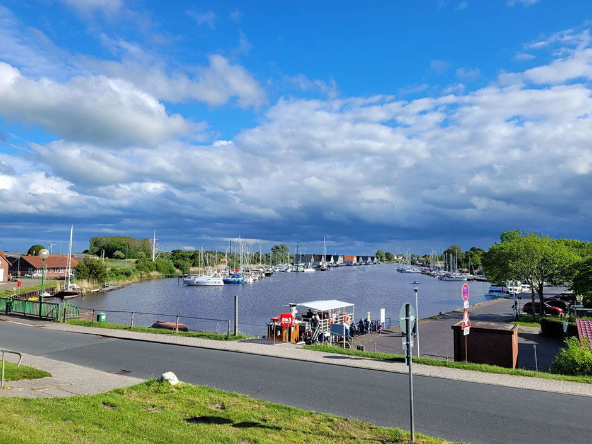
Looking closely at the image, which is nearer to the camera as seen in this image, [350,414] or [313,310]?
[350,414]

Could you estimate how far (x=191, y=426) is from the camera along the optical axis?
27.3ft

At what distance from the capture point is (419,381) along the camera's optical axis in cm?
1286

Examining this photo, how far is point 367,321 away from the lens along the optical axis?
32.9 m

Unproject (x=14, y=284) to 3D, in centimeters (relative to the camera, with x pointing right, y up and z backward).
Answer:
(-4621, -1030, -6849)

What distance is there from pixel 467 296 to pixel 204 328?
3037 centimetres

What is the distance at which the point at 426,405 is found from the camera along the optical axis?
10447mm

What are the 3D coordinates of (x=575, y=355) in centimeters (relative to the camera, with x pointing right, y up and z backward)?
(973, -465, -1431)

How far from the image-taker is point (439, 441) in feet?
26.1

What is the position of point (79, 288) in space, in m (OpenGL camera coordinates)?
(-39.23, -12.05, -75.48)

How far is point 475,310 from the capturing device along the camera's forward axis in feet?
163

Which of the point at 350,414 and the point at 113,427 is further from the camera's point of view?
the point at 350,414

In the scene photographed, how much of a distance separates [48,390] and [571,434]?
486 inches

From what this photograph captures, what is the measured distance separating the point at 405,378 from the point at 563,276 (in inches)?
1402

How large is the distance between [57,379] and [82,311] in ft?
130

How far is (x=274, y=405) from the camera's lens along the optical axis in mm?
10032

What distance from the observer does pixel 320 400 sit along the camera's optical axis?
1076 cm

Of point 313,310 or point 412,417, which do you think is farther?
point 313,310

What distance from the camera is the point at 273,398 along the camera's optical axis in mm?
10829

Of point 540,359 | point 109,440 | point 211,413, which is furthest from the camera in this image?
point 540,359

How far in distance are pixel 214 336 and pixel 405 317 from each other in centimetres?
1395

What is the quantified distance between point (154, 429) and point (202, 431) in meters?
0.92

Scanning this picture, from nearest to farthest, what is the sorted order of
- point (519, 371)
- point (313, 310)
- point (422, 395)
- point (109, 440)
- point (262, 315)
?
point (109, 440) < point (422, 395) < point (519, 371) < point (313, 310) < point (262, 315)
